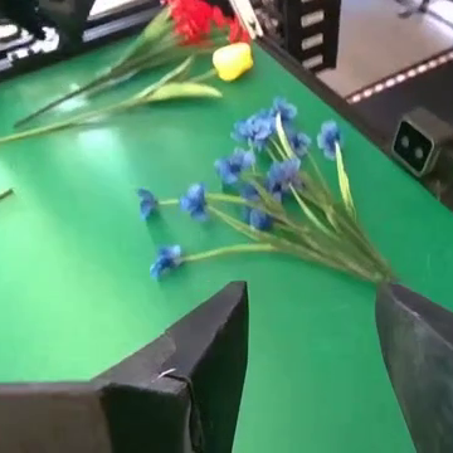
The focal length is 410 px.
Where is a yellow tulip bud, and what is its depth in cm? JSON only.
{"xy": [233, 61], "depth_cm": 49.2}
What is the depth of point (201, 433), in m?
0.064
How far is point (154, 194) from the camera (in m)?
0.401
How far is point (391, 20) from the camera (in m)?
2.412
